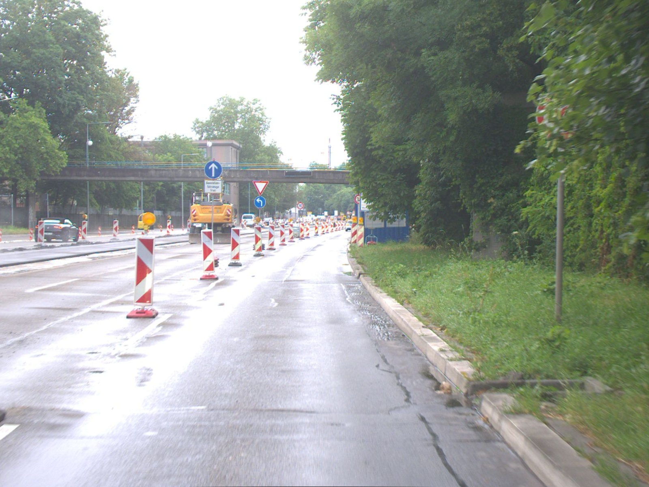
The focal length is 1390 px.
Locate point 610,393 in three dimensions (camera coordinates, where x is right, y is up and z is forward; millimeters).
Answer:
(2290, -1190, 11166)

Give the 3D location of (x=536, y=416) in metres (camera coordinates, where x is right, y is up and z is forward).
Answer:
(1.49, -1.21, 9.81)

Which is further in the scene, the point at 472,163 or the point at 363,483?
the point at 472,163

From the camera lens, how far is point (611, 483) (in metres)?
7.34

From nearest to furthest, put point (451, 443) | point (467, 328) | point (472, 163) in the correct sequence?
point (451, 443)
point (467, 328)
point (472, 163)

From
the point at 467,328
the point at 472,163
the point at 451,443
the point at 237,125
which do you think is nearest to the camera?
the point at 451,443

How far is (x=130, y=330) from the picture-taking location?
61.1ft

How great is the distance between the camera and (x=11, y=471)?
8.26m

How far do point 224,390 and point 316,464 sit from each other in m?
3.68

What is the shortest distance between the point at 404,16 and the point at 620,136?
24.3 m

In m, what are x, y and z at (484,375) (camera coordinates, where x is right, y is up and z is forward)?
(1.40, -1.15, 12.18)

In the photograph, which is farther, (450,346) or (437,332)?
(437,332)

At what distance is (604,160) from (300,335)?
9.50 metres

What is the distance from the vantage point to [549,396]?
10.5 meters

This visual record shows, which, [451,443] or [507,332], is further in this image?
[507,332]

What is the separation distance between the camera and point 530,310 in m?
17.6

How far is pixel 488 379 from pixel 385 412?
51.9 inches

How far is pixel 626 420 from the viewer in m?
8.97

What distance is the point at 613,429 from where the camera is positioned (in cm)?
885

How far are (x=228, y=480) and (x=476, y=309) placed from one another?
10029 millimetres

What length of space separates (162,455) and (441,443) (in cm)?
190

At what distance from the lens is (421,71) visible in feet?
116

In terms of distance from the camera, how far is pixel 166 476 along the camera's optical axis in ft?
27.0
